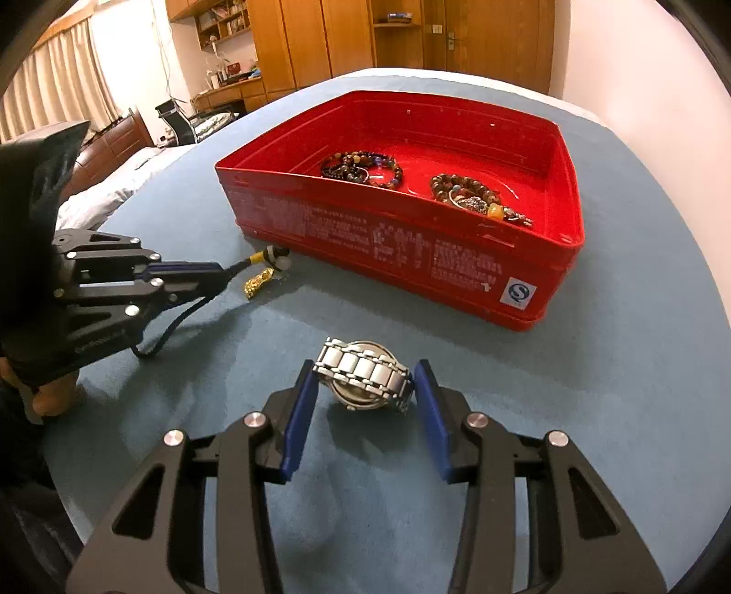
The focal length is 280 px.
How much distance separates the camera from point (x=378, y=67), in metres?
1.57
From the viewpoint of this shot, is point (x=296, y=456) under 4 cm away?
no
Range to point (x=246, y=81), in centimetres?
189
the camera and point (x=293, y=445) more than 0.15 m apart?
no
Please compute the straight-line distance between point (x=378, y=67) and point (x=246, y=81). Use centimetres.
133
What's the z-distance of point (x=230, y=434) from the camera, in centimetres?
7
